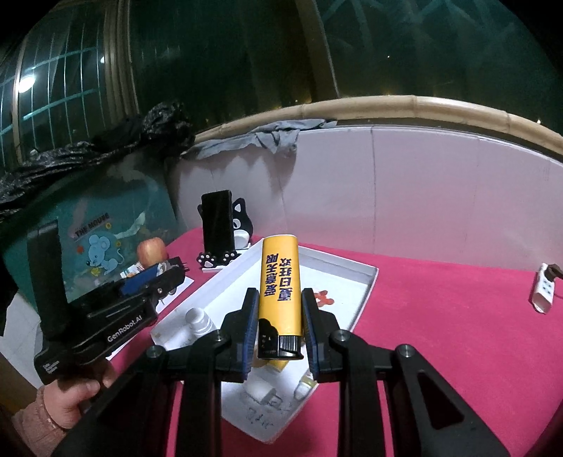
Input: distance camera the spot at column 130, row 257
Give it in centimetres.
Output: about 48.7 centimetres
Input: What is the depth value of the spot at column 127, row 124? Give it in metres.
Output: about 0.395 metres
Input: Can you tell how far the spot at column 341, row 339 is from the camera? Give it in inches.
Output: about 2.8 inches
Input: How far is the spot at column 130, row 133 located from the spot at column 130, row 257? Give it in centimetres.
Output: about 32.6 centimetres
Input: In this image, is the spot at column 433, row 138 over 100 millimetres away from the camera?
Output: yes
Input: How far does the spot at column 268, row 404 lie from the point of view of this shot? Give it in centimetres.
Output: about 20.6 centimetres
